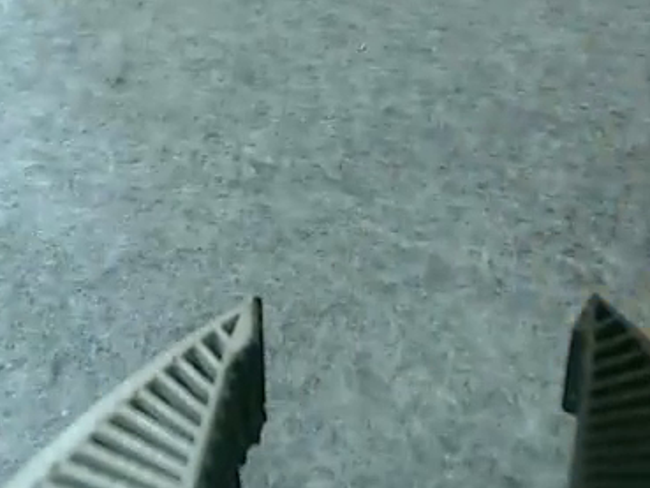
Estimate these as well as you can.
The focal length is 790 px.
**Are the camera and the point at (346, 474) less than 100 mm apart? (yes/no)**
no

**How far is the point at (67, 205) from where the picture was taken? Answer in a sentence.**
It's roughly 282 mm from the lens.

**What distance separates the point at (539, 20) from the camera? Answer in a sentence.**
I'd say 321 mm.

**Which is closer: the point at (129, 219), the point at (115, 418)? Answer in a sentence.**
It looks like the point at (115, 418) is nearer.

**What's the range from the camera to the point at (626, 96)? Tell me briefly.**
Estimated at 297 mm.

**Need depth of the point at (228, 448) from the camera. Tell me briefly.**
Around 105 mm.

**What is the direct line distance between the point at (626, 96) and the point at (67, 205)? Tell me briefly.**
Looks like 210 mm.

